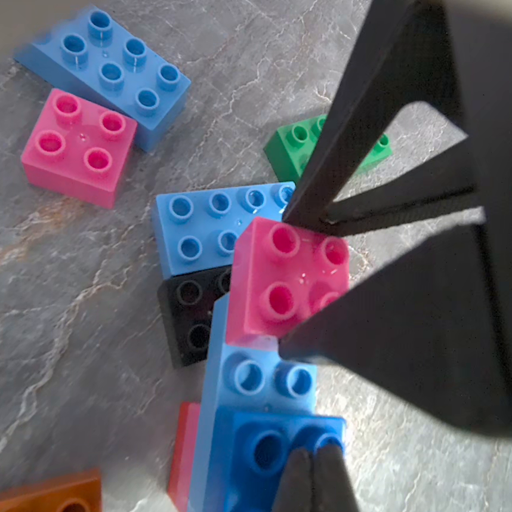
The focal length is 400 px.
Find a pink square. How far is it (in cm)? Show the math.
Pixel: (74, 157)
Edges: (63, 193), (92, 102)
Span in pixels = sqrt((92 - 63)^2 + (193 - 102)^2) = 96 px
Actual span: about 3.5 cm
Depth = focal length * actual span / span in pixels = 400 * 3.5 / 96 = 14.6 cm
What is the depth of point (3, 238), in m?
0.151
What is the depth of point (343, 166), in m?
0.102
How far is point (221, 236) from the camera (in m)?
0.164
